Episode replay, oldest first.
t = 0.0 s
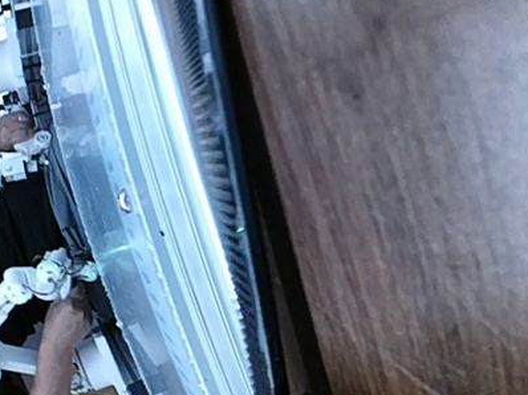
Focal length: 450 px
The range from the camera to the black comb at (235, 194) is 0.086 metres.
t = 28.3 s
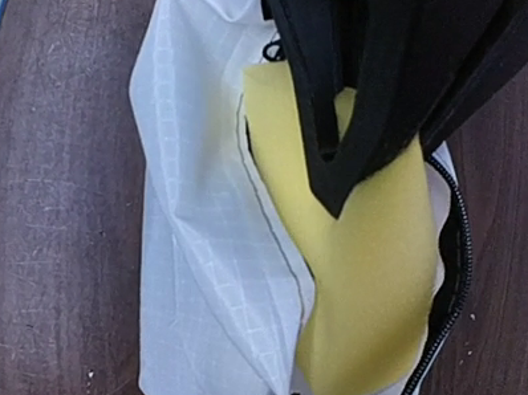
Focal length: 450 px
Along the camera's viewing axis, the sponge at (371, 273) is 0.100 metres out.
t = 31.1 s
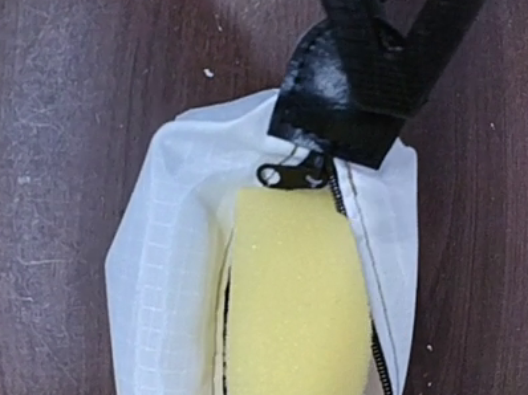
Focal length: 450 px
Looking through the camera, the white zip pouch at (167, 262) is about 0.114 metres away.
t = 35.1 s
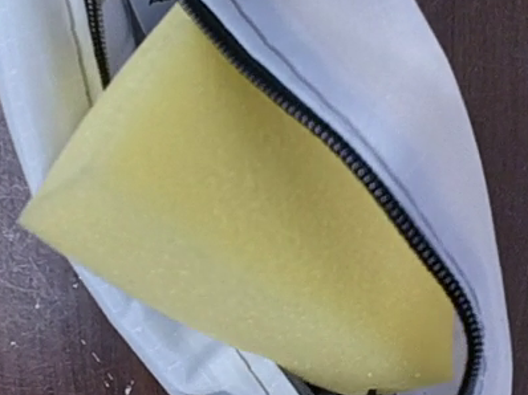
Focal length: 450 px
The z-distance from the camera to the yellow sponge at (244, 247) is 0.077 metres.
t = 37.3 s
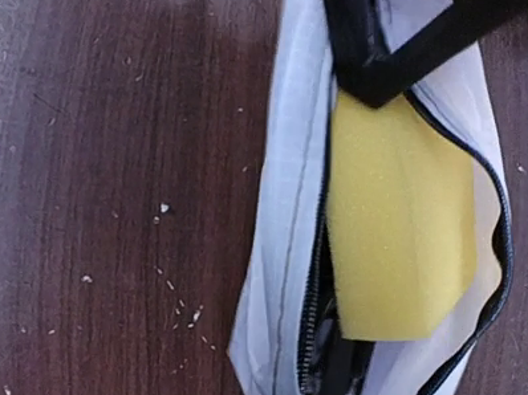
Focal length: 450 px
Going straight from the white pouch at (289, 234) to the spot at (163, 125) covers 0.109 metres.
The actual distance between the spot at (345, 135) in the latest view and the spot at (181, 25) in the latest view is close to 0.114 metres.
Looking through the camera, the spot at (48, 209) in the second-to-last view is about 0.070 metres away.
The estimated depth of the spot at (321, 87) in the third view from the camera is 0.106 metres.
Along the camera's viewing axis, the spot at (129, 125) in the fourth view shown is 0.071 metres out.
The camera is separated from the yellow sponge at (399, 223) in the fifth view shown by 0.112 metres.
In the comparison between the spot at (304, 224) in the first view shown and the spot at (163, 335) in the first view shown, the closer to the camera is the spot at (304, 224) in the first view shown.
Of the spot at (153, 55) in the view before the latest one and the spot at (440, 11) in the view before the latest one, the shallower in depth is the spot at (153, 55) in the view before the latest one.
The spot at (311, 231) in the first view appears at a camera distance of 0.073 metres.
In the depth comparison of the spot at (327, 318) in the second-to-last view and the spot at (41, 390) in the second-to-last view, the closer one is the spot at (327, 318) in the second-to-last view.
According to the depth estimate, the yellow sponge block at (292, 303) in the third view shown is 0.094 metres from the camera.
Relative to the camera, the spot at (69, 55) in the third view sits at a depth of 0.196 metres.
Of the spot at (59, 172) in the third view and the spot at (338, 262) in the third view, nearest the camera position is the spot at (338, 262) in the third view.
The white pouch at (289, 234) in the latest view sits 0.096 metres from the camera.
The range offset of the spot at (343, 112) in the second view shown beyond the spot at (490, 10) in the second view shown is 0.046 metres.
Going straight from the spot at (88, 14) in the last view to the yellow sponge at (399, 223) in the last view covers 0.153 metres.
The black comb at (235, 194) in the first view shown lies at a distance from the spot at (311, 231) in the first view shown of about 0.019 metres.
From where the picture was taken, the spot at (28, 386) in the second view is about 0.185 metres away.
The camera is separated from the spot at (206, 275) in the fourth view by 0.077 metres.
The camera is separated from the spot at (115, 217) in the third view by 0.197 metres.
